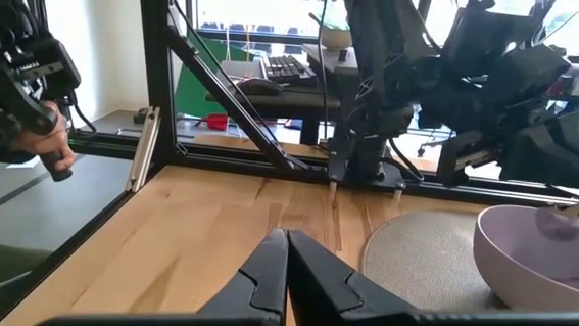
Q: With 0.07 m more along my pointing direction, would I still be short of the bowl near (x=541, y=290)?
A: Yes.
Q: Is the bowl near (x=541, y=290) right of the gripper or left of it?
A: right
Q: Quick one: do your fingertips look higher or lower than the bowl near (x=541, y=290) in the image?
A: Higher.
